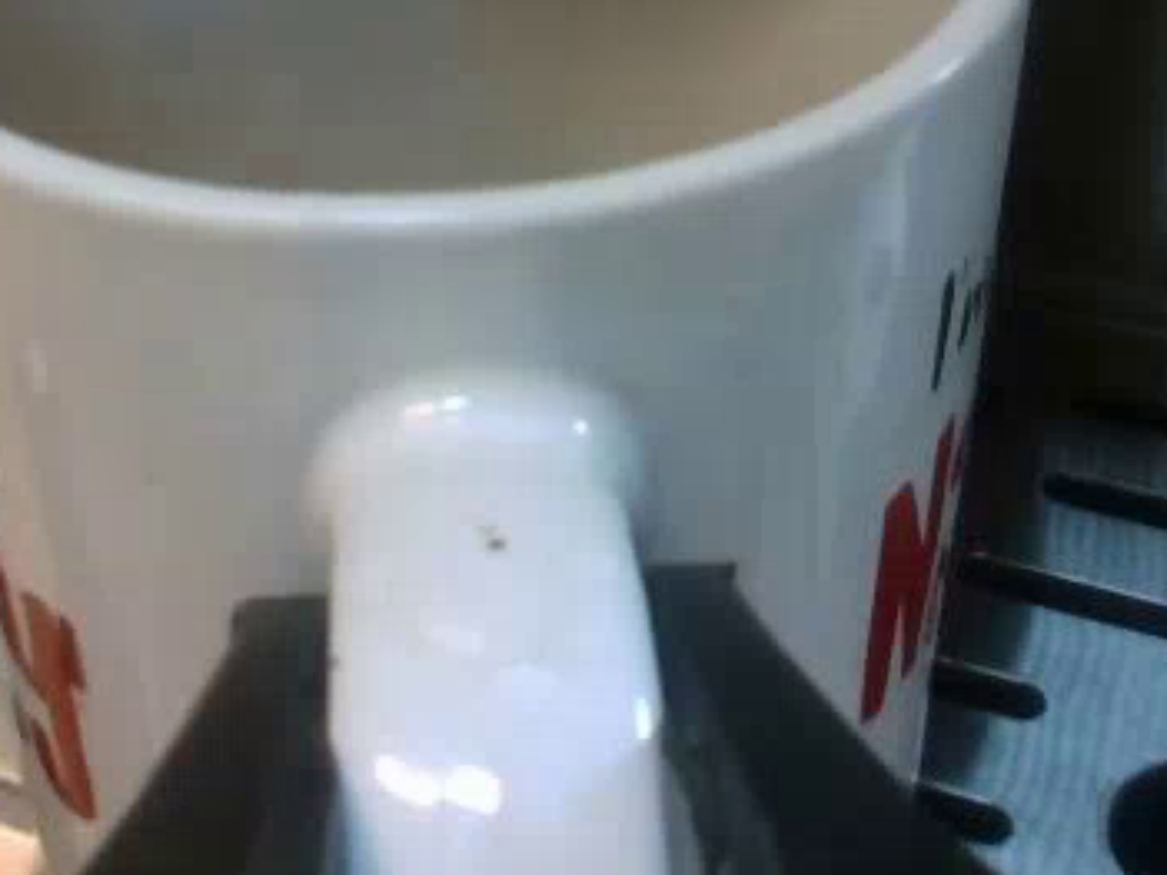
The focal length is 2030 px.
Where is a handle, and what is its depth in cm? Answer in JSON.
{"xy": [493, 690], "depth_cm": 9.4}
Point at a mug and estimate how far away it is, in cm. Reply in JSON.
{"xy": [433, 131], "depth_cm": 18.7}
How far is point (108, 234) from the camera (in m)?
0.114
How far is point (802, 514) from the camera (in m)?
0.132
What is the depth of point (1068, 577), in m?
0.215
